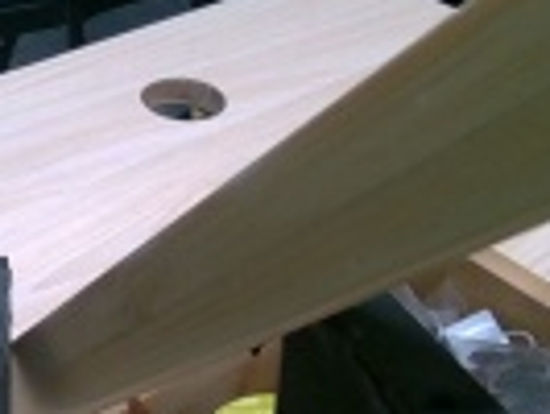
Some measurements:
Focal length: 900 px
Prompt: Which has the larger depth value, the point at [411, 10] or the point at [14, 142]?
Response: The point at [411, 10]

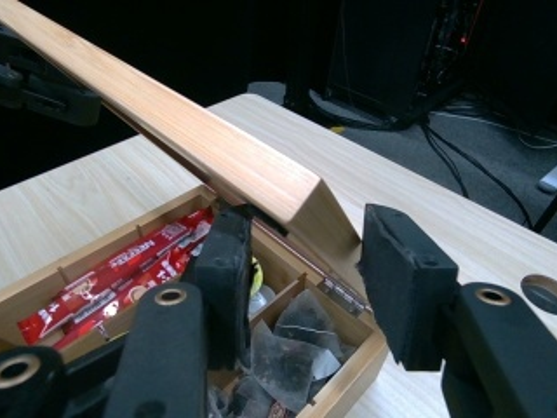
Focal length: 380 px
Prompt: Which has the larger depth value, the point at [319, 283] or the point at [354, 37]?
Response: The point at [354, 37]

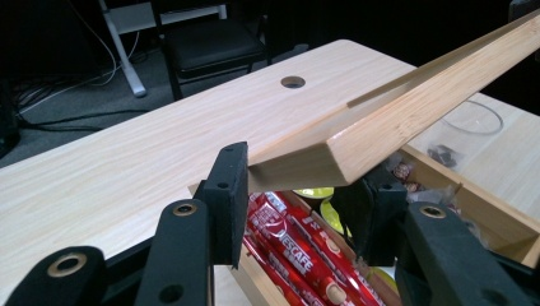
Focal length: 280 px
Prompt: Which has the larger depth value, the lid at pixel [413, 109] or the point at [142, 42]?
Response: The point at [142, 42]

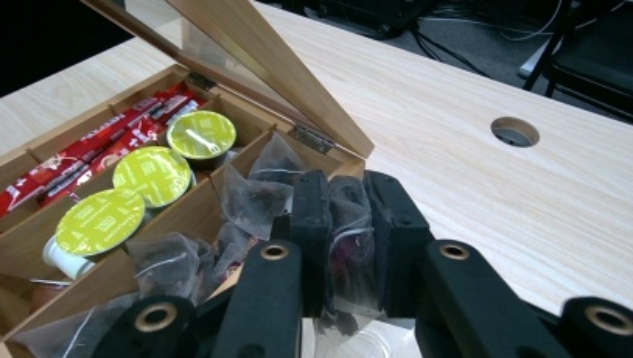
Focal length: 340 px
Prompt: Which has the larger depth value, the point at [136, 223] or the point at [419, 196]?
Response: The point at [419, 196]

